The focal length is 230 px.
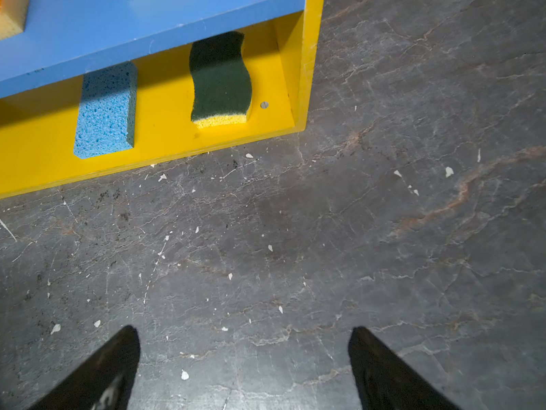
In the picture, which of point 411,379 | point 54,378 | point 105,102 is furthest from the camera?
point 105,102

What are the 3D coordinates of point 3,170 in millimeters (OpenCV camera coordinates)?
(-375, -46, 275)

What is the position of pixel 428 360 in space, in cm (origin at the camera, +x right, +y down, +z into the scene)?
(13.0, 12.4, 21.3)

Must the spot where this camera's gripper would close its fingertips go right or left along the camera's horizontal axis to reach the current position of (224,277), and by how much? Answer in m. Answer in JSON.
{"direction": "left", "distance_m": 0.040}

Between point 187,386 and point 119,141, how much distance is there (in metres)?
0.262

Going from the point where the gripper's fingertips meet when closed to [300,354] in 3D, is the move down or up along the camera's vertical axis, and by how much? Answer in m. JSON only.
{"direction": "down", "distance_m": 0.078}

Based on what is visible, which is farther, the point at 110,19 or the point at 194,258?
the point at 194,258

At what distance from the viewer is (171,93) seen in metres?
0.291

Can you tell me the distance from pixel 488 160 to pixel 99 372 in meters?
0.341

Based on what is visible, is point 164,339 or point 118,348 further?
point 164,339

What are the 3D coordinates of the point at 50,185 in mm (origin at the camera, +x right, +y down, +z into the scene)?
(-298, -25, 273)

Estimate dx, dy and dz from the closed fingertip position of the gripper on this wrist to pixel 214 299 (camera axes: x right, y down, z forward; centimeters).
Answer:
(-4.8, 4.1, 13.9)

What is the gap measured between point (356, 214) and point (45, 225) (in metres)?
0.379

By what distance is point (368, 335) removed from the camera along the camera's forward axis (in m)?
0.088

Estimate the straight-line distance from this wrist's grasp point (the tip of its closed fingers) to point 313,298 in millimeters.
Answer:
149

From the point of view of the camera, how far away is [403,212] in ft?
0.814

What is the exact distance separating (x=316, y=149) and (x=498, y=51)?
8.92 inches

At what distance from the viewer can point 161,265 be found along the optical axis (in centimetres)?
24.4

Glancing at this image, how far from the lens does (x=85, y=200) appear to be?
269 millimetres

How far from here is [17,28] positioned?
0.149 meters

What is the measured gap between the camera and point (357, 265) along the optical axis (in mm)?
236

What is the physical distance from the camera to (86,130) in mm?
266

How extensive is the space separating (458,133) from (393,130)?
0.204ft

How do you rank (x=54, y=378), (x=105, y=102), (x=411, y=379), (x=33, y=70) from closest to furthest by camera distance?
(x=411, y=379)
(x=33, y=70)
(x=54, y=378)
(x=105, y=102)

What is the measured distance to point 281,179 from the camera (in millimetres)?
264

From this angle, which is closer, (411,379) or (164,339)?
(411,379)

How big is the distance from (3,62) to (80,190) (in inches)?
6.34
